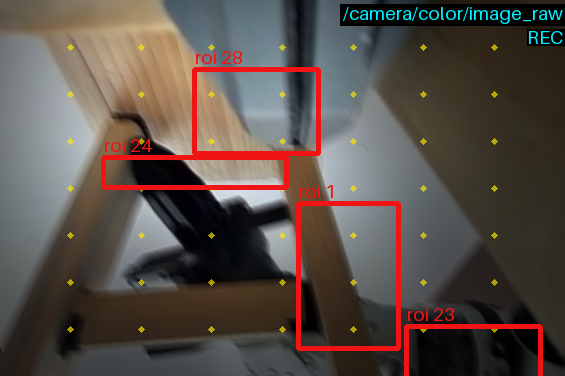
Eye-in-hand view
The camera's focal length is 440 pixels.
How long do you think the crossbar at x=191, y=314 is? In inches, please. 4.1
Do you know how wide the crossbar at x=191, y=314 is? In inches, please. 1.0
